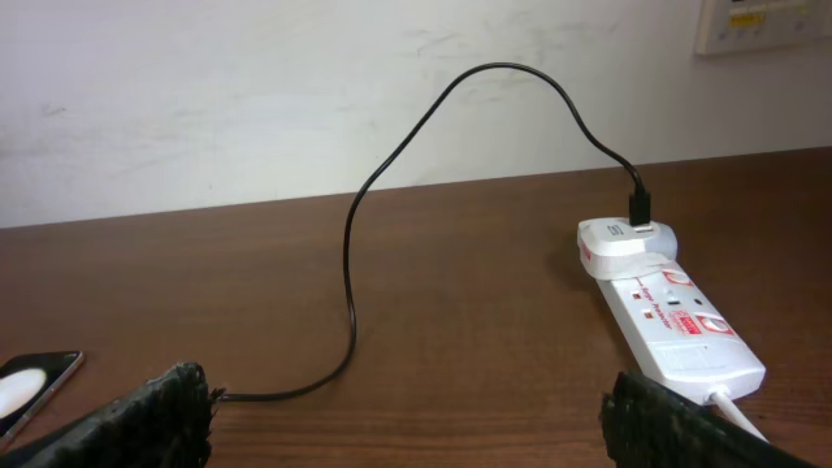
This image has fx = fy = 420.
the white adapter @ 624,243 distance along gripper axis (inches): 9.0
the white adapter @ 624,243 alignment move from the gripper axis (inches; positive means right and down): +6.6, +3.0
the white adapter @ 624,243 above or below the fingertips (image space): above
